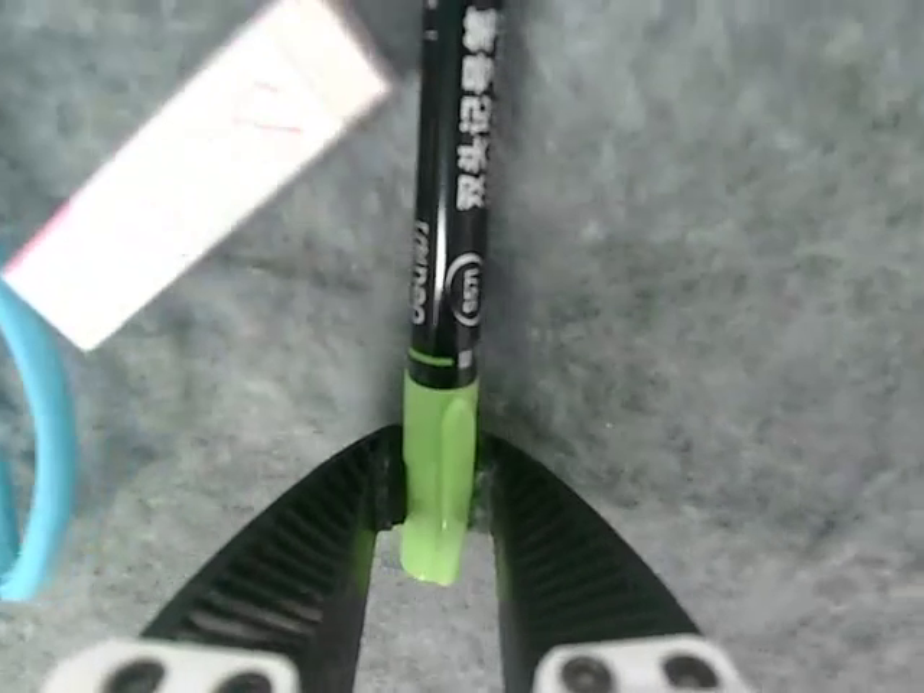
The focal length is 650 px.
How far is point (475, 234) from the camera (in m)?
0.095
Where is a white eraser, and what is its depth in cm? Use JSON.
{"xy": [194, 179], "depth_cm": 8.7}
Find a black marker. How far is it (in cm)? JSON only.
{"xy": [446, 204], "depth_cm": 9.2}
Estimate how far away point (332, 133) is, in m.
0.085
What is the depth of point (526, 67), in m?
0.090
